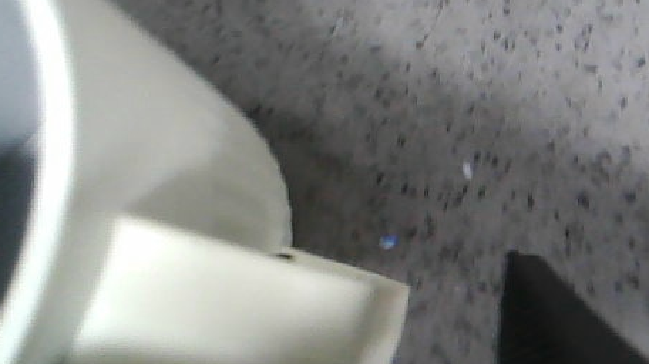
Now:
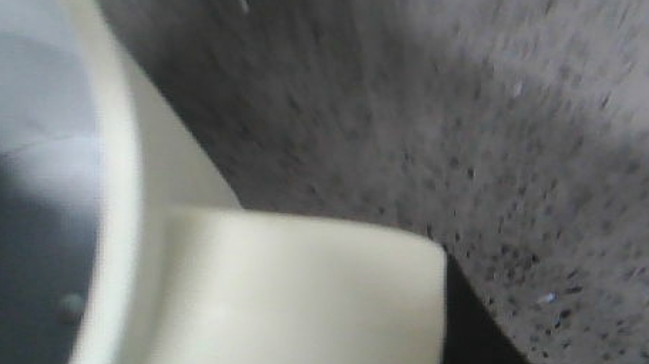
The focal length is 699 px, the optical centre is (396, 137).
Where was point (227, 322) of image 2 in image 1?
moved
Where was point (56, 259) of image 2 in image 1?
out of view
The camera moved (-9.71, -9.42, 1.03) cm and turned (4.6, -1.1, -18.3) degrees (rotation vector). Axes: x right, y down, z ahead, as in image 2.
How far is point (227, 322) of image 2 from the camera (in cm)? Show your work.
In image 1: it moved, so can't triangulate
Depth ≈ 7.4 cm
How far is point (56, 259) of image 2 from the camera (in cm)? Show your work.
In image 1: out of view, so can't triangulate
Depth ≈ 15.6 cm
